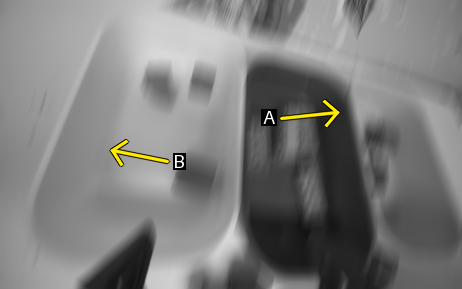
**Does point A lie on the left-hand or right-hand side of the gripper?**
right

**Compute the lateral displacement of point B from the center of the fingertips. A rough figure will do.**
left: 14 centimeters

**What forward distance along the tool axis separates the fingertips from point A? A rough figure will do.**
18 centimeters

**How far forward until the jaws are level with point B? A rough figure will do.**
11 centimeters

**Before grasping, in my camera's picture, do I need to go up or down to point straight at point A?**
up

